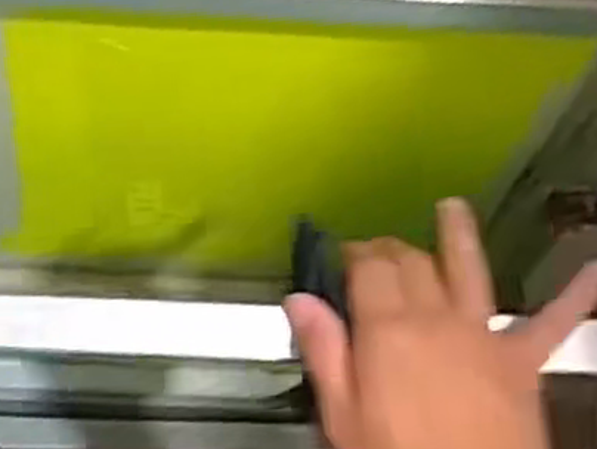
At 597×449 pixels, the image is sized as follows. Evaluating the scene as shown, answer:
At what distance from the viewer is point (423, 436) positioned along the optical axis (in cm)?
43.8

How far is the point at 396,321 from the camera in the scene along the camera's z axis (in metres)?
0.47

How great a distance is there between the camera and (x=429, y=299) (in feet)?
1.59

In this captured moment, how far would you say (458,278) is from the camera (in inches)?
20.08

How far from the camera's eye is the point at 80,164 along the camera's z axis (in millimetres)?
766

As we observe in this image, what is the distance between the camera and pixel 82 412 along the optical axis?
38.20 inches

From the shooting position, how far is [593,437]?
126.4 centimetres

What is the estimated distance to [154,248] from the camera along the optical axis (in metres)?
0.89

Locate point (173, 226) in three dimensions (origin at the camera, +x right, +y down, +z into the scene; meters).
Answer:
(-0.105, 0.002, 0.865)

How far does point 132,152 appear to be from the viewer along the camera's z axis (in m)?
0.76

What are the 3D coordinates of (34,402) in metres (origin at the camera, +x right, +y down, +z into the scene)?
(-0.248, 0.168, 0.958)

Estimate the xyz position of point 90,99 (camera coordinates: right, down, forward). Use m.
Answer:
(-0.146, -0.088, 0.718)

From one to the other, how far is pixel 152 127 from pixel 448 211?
280 millimetres
